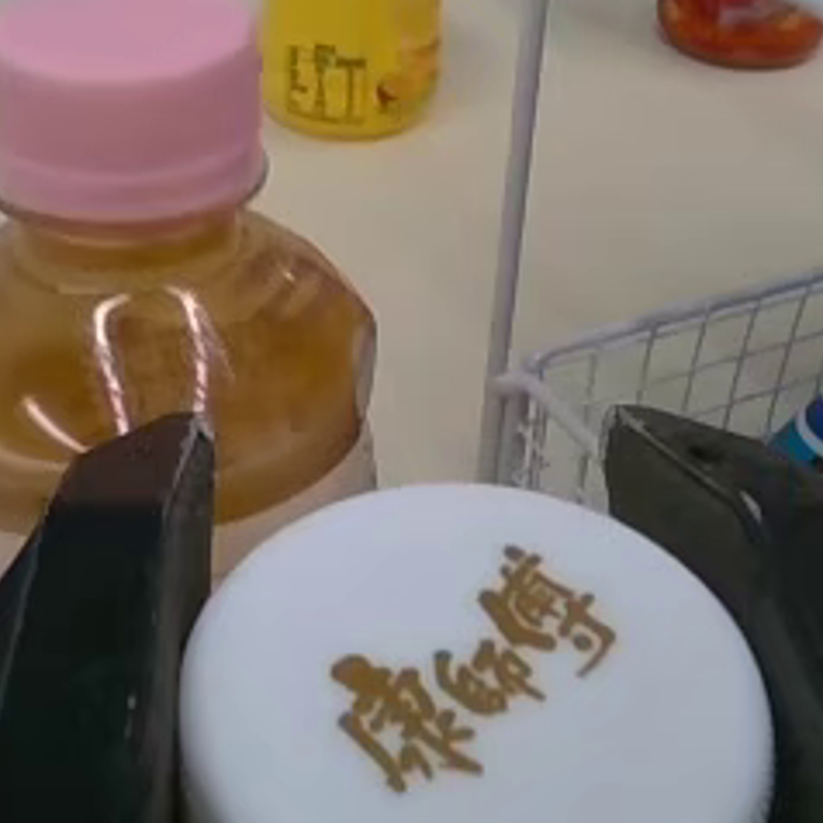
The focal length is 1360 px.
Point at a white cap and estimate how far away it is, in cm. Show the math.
Pixel: (482, 793)
Edge pixels: (191, 817), (765, 817)
Apparent size = 765 - 191 = 574 px
True size ≈ 2.8 cm
Depth = focal length × true size / apparent size = 1360 × 2.8 / 574 = 6.6 cm
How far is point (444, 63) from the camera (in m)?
0.488
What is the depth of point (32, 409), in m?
0.146
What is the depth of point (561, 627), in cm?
7.3
